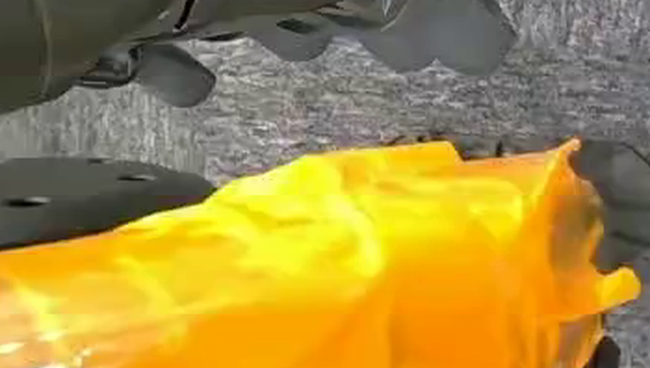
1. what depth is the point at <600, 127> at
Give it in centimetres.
Close to 54.1 cm.
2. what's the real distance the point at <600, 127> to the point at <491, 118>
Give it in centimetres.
7.5 cm or so.
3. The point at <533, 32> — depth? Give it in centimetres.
Estimated at 55.3 cm.
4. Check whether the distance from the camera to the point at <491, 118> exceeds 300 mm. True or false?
True.
